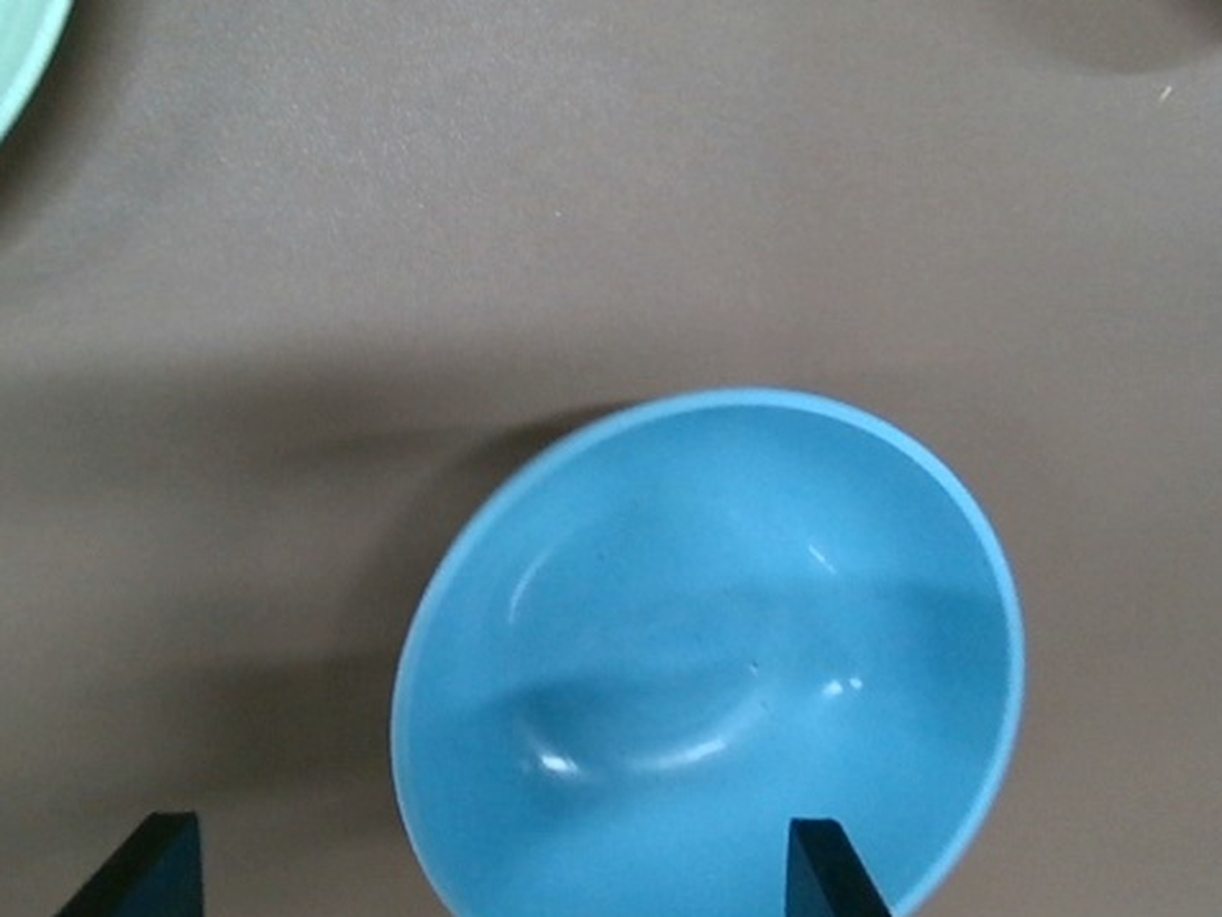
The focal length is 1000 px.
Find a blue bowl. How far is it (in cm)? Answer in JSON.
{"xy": [726, 621], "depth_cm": 23.6}
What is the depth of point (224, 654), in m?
0.23
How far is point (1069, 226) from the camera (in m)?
0.26
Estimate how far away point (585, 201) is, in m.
0.23
